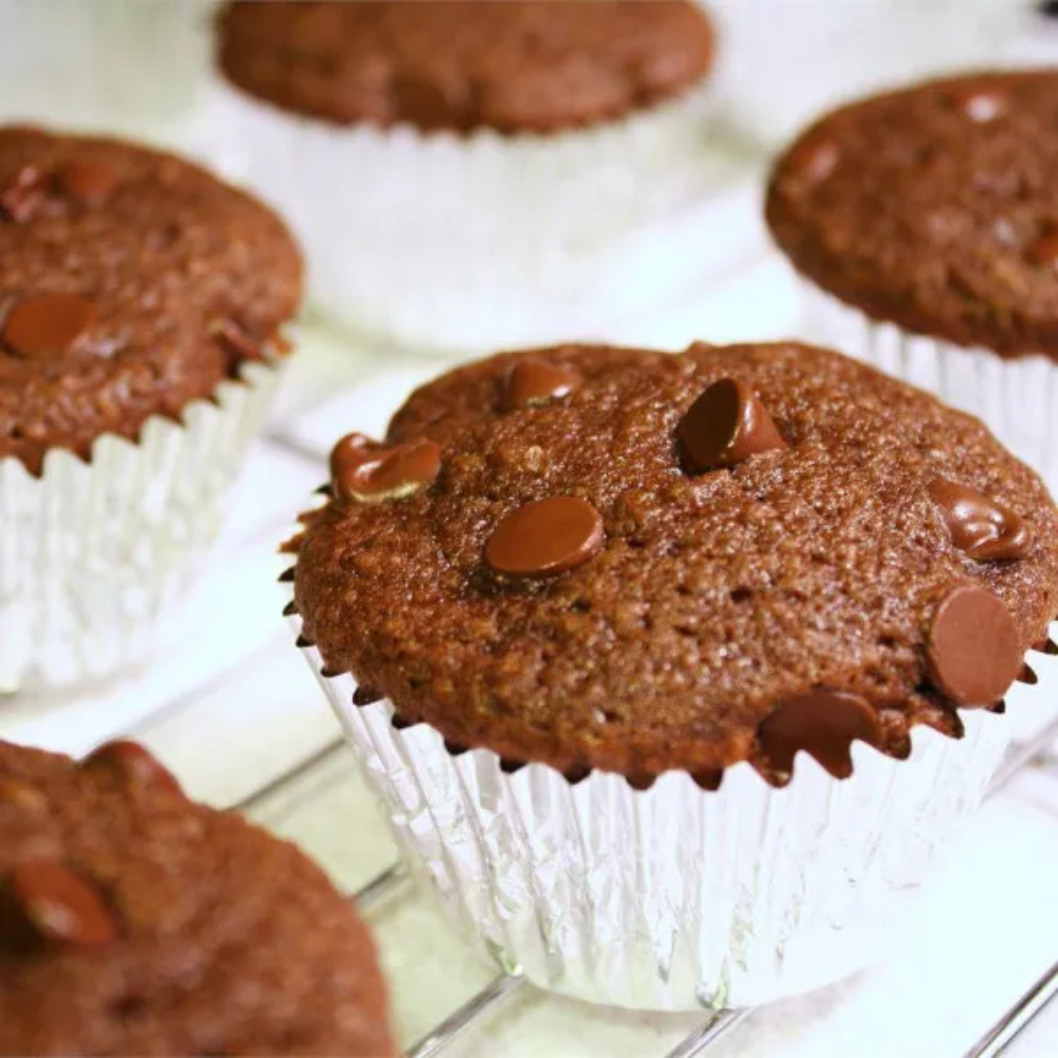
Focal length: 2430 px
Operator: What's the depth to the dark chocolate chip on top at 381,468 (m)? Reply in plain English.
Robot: Along the camera's viewing axis, the dark chocolate chip on top at 381,468 is 0.236 meters out.
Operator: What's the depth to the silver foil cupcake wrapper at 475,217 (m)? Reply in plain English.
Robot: Along the camera's viewing axis, the silver foil cupcake wrapper at 475,217 is 0.348 meters out.
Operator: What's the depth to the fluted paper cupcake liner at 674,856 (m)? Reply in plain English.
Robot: Along the camera's viewing axis, the fluted paper cupcake liner at 674,856 is 0.219 meters out.
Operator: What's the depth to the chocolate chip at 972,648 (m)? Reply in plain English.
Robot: Along the camera's viewing axis, the chocolate chip at 972,648 is 0.216 meters out.
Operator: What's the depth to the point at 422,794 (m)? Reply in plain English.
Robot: Along the camera's viewing axis, the point at 422,794 is 0.227 meters out.
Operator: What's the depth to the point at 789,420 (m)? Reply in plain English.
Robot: Along the camera's viewing axis, the point at 789,420 is 0.235 meters out.
